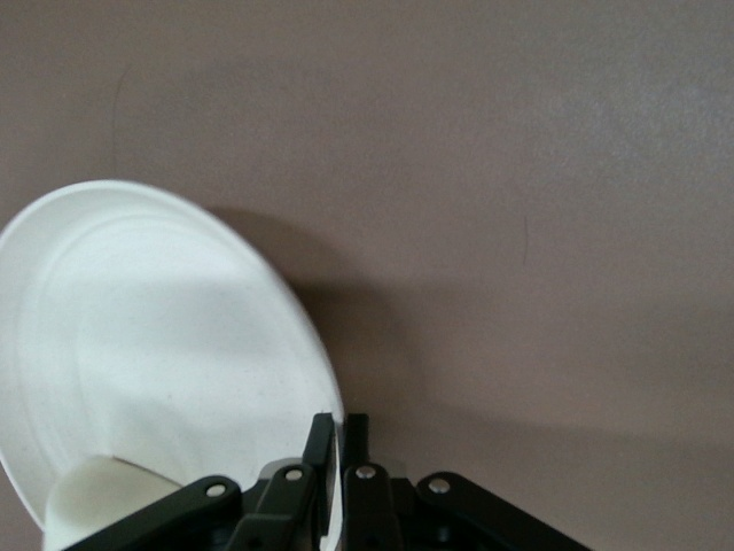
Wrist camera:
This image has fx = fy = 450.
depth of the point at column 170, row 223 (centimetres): 19.2
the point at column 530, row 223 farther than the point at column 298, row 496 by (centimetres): 6.6
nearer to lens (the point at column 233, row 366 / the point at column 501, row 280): point at column 501, row 280
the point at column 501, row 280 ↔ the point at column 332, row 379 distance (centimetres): 8.3
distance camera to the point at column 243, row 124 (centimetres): 19.5
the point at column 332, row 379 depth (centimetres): 19.4
